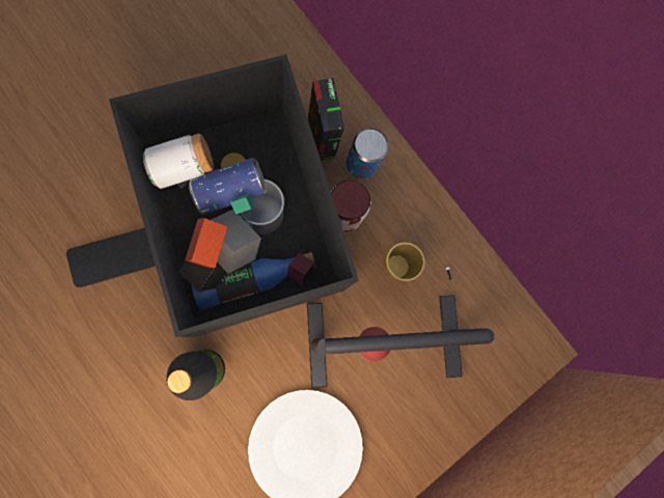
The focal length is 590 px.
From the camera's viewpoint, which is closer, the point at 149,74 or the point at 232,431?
the point at 232,431

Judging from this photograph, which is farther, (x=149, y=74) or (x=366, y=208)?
(x=149, y=74)

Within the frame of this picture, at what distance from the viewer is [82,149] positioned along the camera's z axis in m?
1.157

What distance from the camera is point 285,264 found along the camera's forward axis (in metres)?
1.112

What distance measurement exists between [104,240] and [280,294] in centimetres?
35.3

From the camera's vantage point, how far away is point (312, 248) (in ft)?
3.828

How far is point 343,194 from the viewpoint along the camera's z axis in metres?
1.056

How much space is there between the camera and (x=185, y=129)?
45.34 inches

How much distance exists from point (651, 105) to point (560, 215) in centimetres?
51.8

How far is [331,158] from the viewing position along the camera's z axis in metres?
1.196

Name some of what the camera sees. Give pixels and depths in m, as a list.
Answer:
- box [325, 117]: 1.026 m
- jar [177, 160]: 0.976 m

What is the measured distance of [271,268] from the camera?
43.23 inches

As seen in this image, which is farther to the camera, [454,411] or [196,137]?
[454,411]

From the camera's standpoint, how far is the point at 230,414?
43.69 inches

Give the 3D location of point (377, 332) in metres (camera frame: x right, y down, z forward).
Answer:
(0.074, 0.137, 0.962)

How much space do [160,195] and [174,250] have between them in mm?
113

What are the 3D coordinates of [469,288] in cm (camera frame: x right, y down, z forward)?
(27.7, 8.0, 118.7)

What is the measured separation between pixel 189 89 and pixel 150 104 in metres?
0.071
